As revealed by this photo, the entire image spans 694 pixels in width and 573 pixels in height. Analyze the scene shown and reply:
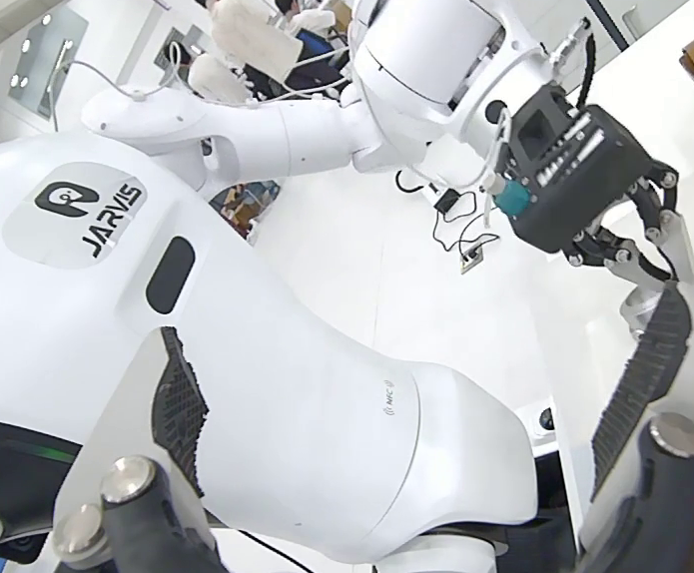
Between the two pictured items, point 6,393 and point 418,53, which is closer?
point 6,393

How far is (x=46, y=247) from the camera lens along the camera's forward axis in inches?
12.50

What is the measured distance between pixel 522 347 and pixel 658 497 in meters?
1.395

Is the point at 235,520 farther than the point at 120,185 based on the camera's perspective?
Yes

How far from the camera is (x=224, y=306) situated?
1.273ft

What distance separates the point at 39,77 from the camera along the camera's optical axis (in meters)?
5.882

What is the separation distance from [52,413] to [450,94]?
30.8 centimetres

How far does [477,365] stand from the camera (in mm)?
1503

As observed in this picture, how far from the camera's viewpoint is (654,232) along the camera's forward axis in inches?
10.94

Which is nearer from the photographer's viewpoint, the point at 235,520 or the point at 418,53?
the point at 418,53

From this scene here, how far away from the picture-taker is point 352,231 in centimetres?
306.3

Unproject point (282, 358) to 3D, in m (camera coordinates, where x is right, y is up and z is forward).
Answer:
(-0.055, -0.061, 0.409)

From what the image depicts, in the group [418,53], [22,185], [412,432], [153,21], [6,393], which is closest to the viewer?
[6,393]

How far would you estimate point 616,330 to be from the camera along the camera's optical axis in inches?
18.12

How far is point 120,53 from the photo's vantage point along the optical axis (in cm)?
595.4

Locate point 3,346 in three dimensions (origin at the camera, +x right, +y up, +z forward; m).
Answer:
(-0.187, -0.034, 0.290)

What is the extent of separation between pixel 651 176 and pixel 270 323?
305 millimetres

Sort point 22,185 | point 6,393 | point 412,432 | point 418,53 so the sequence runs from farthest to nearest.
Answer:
point 412,432 > point 22,185 > point 418,53 > point 6,393

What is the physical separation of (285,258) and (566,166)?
3.830 m

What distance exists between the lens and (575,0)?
821 mm

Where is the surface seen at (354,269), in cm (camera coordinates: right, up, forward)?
(2.4, 9.0, 276.6)

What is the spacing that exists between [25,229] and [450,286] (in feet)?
5.364

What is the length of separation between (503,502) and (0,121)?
7.064m
